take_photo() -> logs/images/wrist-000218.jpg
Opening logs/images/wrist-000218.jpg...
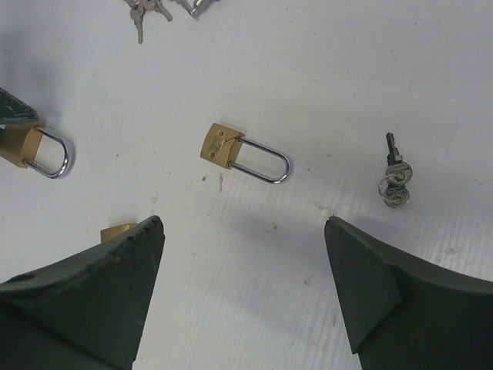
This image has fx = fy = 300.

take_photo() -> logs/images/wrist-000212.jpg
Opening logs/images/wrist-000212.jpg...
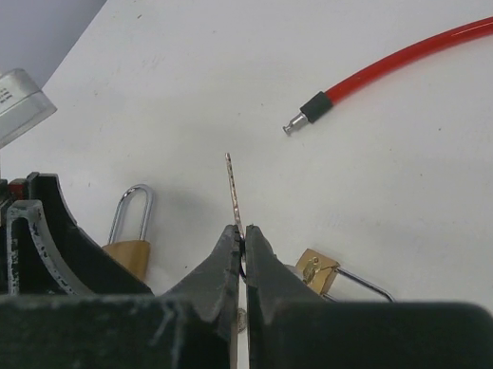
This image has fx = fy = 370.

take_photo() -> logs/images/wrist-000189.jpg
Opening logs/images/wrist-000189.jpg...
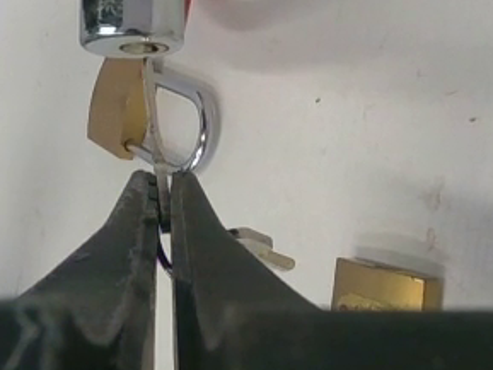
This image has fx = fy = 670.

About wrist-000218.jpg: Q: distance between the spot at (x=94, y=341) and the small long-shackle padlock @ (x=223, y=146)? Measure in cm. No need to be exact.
17 centimeters
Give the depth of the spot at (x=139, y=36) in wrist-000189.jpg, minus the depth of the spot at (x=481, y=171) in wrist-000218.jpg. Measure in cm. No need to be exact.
-2 centimeters
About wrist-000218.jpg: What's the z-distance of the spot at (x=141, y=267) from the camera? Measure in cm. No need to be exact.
12 centimeters
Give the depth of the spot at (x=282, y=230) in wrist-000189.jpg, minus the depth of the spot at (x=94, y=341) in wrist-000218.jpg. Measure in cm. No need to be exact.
19 centimeters
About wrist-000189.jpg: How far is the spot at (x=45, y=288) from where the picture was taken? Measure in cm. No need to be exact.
8 centimeters
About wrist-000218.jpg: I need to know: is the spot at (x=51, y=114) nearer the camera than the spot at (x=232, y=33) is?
Nope
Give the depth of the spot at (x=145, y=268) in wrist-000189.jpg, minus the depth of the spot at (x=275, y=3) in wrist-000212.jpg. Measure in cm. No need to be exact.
-37 centimeters
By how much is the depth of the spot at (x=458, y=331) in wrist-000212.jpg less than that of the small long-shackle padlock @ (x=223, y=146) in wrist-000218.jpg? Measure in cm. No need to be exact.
20 centimeters
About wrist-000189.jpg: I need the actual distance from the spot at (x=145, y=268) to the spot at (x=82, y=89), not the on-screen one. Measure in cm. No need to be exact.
37 centimeters
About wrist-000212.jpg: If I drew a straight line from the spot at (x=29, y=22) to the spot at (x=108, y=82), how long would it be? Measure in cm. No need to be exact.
28 centimeters
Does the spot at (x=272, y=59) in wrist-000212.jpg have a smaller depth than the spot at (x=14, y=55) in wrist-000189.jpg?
Yep
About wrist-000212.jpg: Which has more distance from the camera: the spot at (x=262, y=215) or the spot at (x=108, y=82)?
The spot at (x=108, y=82)
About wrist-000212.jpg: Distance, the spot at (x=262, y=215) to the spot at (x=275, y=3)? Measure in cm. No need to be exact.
30 centimeters
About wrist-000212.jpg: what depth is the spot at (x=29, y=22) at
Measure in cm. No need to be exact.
69 centimeters
